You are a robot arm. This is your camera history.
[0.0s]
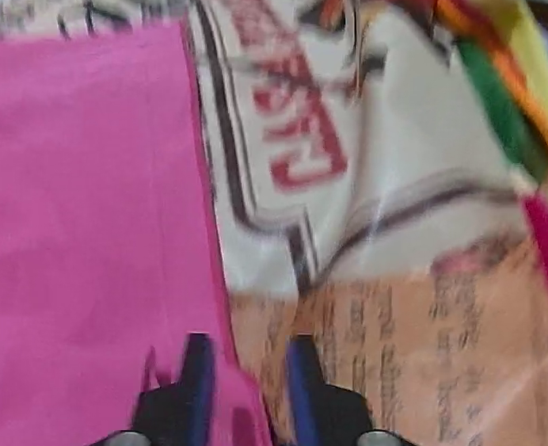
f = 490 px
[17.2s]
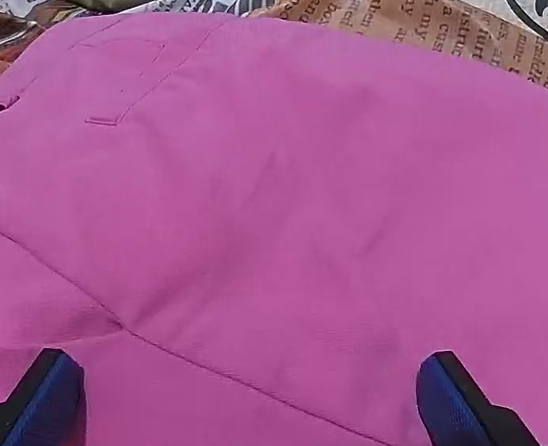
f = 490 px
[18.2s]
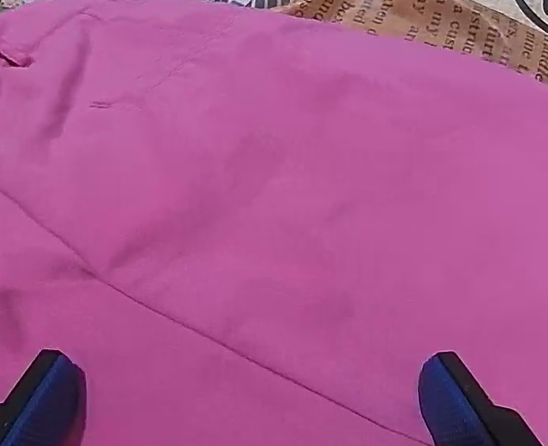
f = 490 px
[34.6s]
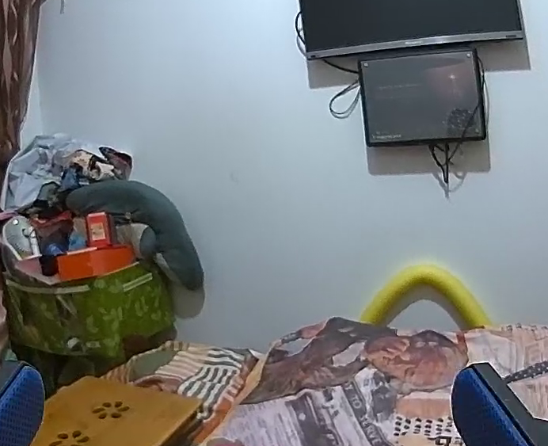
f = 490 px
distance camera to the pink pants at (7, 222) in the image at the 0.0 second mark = 0.197 meters
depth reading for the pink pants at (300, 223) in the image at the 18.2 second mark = 0.139 meters
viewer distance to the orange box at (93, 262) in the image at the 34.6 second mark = 1.601 meters
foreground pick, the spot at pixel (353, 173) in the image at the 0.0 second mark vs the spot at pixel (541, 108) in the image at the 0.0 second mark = the spot at pixel (353, 173) in the image at the 0.0 second mark
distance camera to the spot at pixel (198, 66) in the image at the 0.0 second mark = 0.262 meters
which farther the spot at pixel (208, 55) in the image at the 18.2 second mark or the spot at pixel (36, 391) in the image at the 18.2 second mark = the spot at pixel (208, 55) in the image at the 18.2 second mark
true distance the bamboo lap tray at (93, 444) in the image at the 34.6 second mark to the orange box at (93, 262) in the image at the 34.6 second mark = 0.893 meters
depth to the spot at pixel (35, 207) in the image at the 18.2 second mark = 0.141 meters
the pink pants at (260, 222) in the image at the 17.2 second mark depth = 0.129 meters
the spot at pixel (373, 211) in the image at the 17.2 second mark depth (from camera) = 0.132 meters
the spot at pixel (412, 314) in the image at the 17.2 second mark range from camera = 0.113 meters
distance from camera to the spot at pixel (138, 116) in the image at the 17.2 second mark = 0.154 meters
